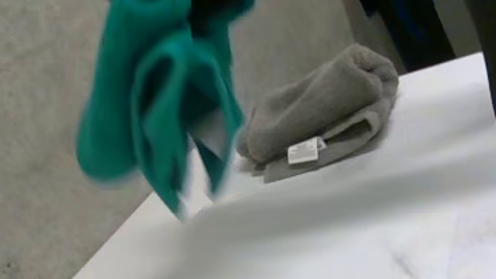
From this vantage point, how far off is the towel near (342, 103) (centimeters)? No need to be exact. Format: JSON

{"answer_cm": 64}

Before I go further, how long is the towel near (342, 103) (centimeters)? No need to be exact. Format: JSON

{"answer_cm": 22}

